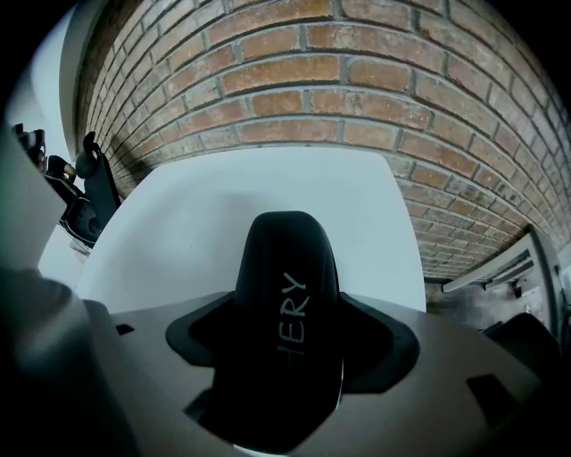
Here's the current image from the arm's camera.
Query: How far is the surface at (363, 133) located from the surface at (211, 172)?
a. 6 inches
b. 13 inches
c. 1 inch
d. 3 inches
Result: b. 13 inches
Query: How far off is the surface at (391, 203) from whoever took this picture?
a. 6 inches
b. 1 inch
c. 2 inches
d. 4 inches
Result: a. 6 inches
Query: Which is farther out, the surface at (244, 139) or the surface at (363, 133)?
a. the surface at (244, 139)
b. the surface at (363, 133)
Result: a. the surface at (244, 139)
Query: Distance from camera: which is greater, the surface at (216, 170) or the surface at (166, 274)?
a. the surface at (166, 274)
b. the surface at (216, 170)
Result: b. the surface at (216, 170)
